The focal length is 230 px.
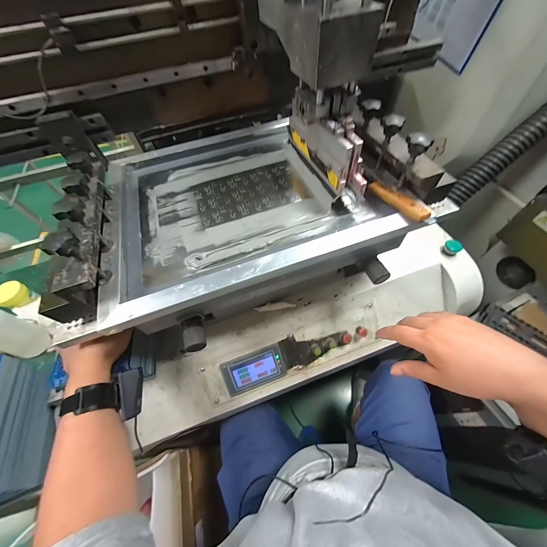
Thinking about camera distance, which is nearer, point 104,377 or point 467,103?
point 104,377

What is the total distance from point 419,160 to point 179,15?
47.9 cm

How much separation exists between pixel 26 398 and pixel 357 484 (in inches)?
23.07

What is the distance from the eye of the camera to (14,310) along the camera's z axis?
0.577 metres

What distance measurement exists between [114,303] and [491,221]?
133.8cm

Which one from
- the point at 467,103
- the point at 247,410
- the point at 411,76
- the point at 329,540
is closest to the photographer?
the point at 329,540

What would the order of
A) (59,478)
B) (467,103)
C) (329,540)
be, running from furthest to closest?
(467,103)
(59,478)
(329,540)

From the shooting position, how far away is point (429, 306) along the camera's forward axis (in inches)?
23.50

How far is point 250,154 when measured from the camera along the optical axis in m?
0.530

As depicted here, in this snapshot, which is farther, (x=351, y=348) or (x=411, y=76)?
(x=411, y=76)

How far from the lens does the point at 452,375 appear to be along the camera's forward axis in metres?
0.261

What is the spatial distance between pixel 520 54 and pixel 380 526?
3.532ft

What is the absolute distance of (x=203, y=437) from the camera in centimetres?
85.0

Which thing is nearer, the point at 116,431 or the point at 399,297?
the point at 116,431

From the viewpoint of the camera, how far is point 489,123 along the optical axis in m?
0.746

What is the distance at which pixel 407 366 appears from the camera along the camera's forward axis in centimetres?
30.6

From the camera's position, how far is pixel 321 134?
0.375m

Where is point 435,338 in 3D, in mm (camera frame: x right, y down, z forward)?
(190, 76, 272)

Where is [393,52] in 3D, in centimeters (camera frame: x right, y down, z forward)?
(29.9, -55.1, 57.9)

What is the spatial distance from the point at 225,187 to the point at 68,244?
0.284m

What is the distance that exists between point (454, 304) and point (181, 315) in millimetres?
643

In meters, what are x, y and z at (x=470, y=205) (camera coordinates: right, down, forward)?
(0.889, -0.307, 1.052)

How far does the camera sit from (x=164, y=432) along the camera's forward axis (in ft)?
1.730
